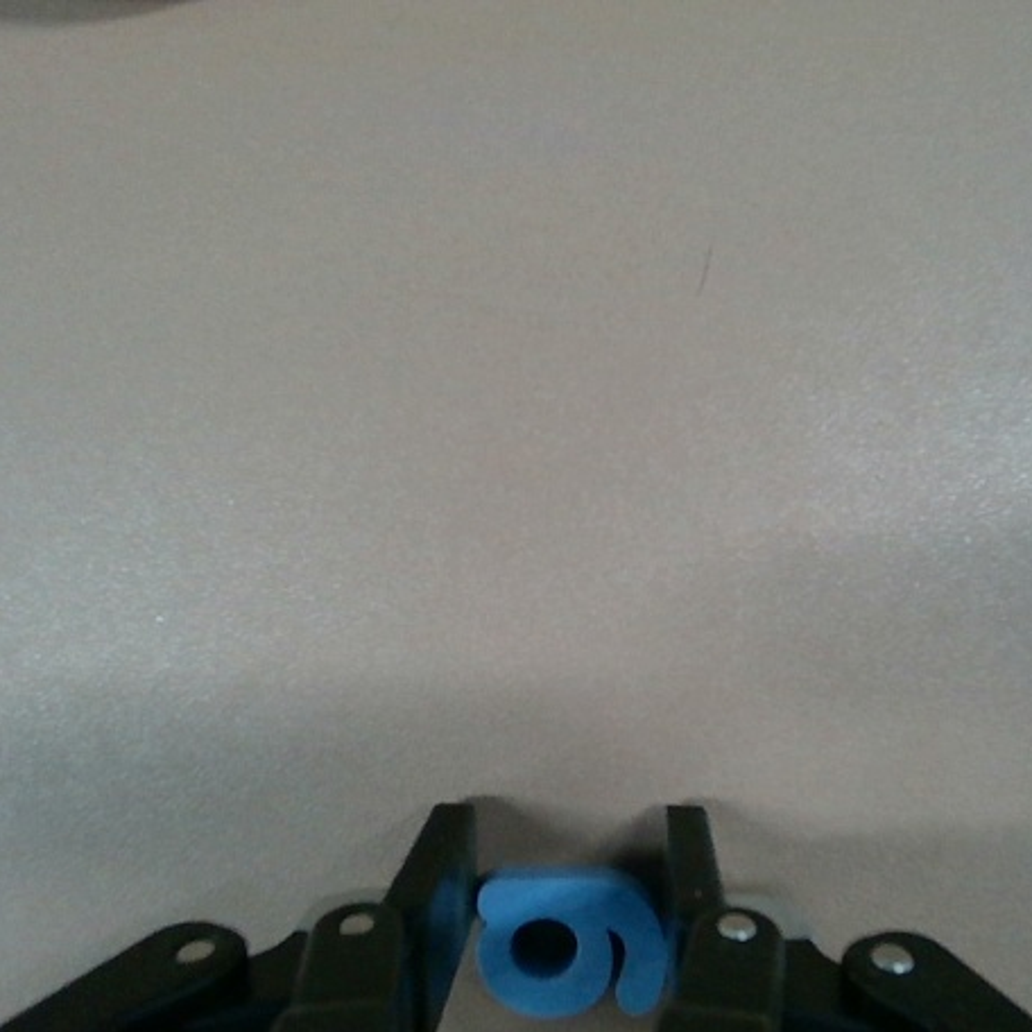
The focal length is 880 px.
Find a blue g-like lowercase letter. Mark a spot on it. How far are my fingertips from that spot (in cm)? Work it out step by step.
Where the fingertips would meet: at (565, 884), depth ≈ 16.4 cm
Blue g-like lowercase letter: at (596, 908), depth ≈ 14.2 cm
Ahead = object depth − fingertip depth = 14.2 − 16.4 = -2.2 cm
Right of the fingertips ≈ 0.6 cm
Down from the fingertips ≈ -0.5 cm
Distance = √(ahead² + right² + down²) = √((-2.2)² + 0.6² + (-0.5)²) = 2.3 cm
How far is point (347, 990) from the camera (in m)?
0.099
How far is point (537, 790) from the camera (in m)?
0.155
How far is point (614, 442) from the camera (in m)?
0.159
